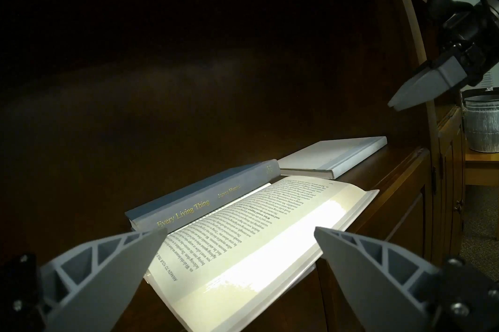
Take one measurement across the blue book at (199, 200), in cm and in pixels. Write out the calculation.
Actual size ≈ 24.3 cm
Opposite edges: (133, 228), (279, 167)
Size in the image = √((279 - 133)² + (228 - 167)²) = 158 px
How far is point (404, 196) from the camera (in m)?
0.36
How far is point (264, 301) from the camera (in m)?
0.15
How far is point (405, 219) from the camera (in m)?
0.37
